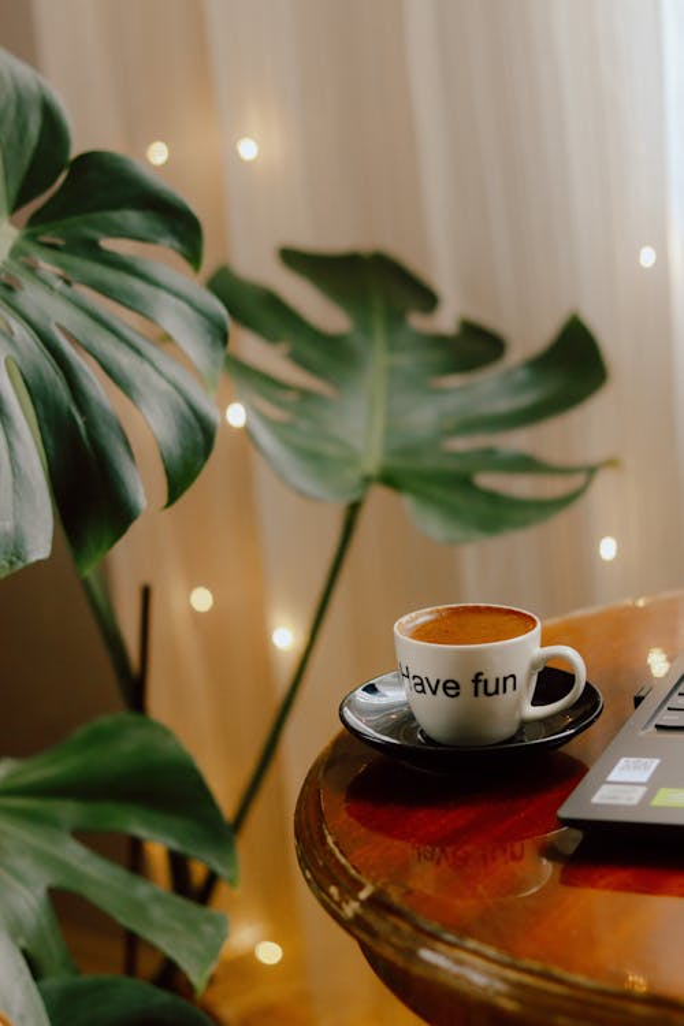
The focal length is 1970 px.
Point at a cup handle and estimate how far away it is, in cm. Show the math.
Pixel: (567, 698)
Edge pixels: (536, 718), (571, 649)
Apparent span = sqrt((571 - 536)**2 + (718 - 649)**2) = 77 px
Actual span ~ 3.7 cm
Distance = focal length * actual span / apparent span = 1970 * 3.7 / 77 = 94.7 cm
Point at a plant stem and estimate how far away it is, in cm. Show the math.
Pixel: (292, 688)
Edge pixels: (204, 902), (360, 500)
Apparent span = sqrt((360 - 204)**2 + (902 - 500)**2) = 431 px
Actual span ~ 36.1 cm
Distance = focal length * actual span / apparent span = 1970 * 36.1 / 431 = 165.0 cm
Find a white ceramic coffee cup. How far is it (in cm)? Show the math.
Pixel: (479, 679)
Edge pixels: (401, 676), (584, 683)
Apparent span = sqrt((584 - 401)**2 + (683 - 676)**2) = 183 px
Actual span ~ 8.5 cm
Distance = focal length * actual span / apparent span = 1970 * 8.5 / 183 = 91.5 cm
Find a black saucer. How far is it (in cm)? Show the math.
Pixel: (413, 748)
Edge pixels: (345, 724), (597, 718)
Apparent span = sqrt((597 - 345)**2 + (724 - 718)**2) = 252 px
Actual span ~ 12.1 cm
Distance = focal length * actual span / apparent span = 1970 * 12.1 / 252 = 94.6 cm
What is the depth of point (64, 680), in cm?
205.1
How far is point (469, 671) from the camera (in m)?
0.900
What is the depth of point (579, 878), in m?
0.819
